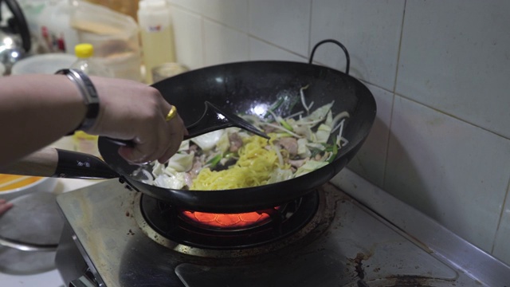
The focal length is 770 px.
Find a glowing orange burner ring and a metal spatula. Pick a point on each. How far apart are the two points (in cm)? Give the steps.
Glowing orange burner ring: at (226, 219), depth ≈ 97.1 cm
Metal spatula: at (211, 123), depth ≈ 95.3 cm
Gap in the image plane ≈ 12.1 cm
Depth gap = 97.1 - 95.3 = 1.8 cm
Total distance = √(gap in the image plane² + depth gap²) = √(12.1² + 1.8²) = 12.2 cm
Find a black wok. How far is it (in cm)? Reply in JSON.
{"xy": [247, 100], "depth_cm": 113.6}
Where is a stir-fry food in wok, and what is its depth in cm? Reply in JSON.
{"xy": [254, 151], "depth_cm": 106.1}
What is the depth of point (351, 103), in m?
1.040
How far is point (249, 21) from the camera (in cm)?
123.1
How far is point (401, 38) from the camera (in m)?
0.972
